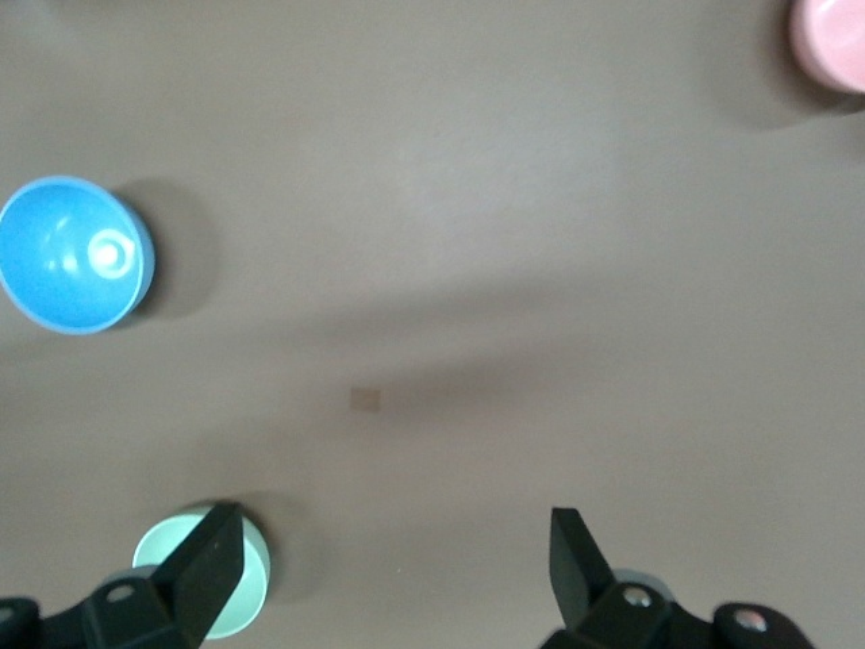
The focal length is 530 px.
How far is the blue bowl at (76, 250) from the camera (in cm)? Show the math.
Actual size ≈ 13.9 cm
Edge pixels: (77, 179), (77, 333)
Size in pixels = 333 - 179 = 154 px
Depth = focal length * actual size / size in pixels = 530 * 13.9 / 154 = 47.8 cm
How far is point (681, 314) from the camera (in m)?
0.495
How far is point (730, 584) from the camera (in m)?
0.540
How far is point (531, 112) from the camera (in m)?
0.471
